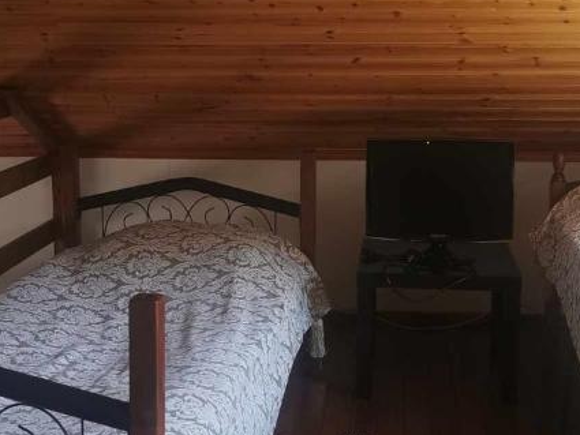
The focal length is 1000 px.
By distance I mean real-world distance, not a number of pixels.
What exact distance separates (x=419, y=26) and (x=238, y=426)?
1.73 m

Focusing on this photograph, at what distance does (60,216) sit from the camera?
4742mm

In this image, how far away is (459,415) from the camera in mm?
3776

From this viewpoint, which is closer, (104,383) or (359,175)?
(104,383)

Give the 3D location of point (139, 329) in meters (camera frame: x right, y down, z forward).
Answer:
(-0.28, 0.21, 1.90)

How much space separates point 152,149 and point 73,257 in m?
1.05

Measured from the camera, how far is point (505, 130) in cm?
445

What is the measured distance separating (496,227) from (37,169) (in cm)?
204

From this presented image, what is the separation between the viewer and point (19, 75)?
13.6 feet

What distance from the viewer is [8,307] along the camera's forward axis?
3.38 meters

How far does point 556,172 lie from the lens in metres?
4.31

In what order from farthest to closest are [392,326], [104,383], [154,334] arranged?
[392,326], [104,383], [154,334]

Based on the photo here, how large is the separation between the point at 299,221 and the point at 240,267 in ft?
3.18

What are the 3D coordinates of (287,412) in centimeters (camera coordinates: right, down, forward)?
(-1, 73, 379)

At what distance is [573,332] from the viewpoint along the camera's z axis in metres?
3.36

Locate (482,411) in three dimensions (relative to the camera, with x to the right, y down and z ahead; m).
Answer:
(0.73, 0.74, 3.82)

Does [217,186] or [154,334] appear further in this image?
[217,186]

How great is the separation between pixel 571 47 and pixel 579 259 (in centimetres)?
83

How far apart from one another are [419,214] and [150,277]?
119 centimetres

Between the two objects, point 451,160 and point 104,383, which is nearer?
point 104,383

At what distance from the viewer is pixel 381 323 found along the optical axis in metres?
4.79

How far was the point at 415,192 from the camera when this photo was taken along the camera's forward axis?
416 cm

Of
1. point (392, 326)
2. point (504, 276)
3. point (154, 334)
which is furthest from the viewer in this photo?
point (392, 326)
